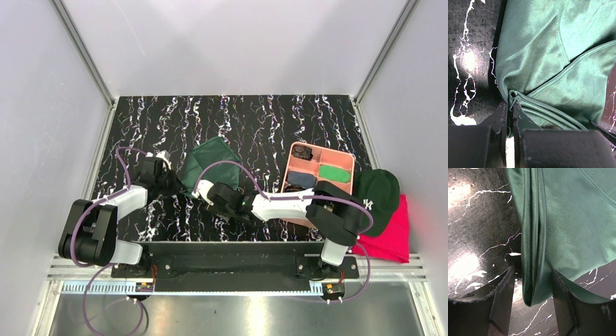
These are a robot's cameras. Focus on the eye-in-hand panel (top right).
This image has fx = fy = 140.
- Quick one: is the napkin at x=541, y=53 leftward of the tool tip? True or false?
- False.
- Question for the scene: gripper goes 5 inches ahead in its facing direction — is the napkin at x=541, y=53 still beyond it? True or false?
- False.
